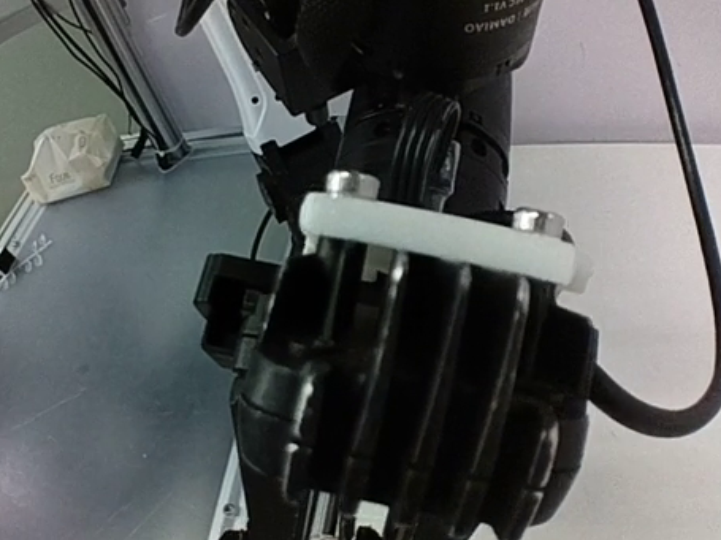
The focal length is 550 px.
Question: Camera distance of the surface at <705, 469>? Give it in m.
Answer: Roughly 0.353m.

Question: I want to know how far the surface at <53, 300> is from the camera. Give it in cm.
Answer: It's roughly 59.4cm from the lens.

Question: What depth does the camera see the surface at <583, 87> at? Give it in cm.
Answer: It's roughly 56.3cm from the lens.

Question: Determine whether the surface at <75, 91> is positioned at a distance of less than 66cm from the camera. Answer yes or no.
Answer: No.

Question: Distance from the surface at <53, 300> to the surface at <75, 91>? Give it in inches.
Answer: They're about 33.0in apart.

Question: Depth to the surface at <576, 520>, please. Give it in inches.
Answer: It's about 14.0in away.

